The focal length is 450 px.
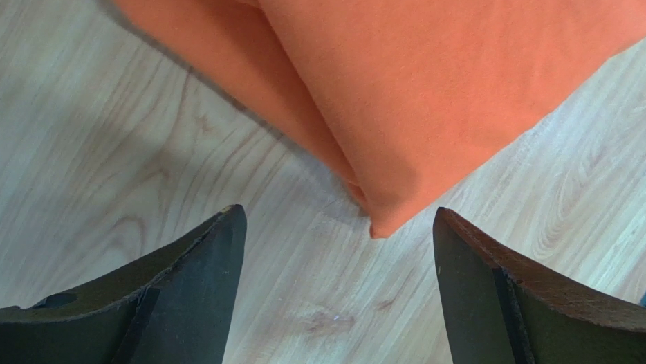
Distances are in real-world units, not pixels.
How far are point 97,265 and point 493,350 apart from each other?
0.124 meters

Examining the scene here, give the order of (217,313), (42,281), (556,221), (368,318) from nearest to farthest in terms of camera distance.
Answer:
(217,313) → (42,281) → (368,318) → (556,221)

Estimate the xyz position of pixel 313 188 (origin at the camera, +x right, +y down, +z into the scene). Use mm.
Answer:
(-3, 2, 174)

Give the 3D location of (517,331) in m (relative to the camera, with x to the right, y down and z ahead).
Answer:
(0.034, 0.026, 0.078)

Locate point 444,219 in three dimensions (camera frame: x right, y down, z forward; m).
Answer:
(0.037, 0.011, 0.134)

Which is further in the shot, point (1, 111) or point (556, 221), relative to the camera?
point (556, 221)

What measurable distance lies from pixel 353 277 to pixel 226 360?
6.4 centimetres

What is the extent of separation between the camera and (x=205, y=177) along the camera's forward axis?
0.154 m

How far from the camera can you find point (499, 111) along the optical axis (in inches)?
5.94

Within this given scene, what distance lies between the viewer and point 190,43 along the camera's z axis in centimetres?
12.5

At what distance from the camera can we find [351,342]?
221mm

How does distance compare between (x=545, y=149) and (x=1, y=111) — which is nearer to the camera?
(x=1, y=111)

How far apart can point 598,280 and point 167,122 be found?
0.310 metres

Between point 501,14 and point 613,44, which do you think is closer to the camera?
point 501,14

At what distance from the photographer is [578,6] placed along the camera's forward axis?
139mm

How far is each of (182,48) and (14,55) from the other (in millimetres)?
42

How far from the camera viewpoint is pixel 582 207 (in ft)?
0.859

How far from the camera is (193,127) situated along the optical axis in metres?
0.145

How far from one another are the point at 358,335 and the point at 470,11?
0.158 meters

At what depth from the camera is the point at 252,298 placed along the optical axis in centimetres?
18.4

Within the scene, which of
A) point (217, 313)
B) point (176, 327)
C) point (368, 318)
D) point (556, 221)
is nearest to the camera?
point (176, 327)

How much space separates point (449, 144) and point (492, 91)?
0.022 m

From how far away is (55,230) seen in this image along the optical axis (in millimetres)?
140
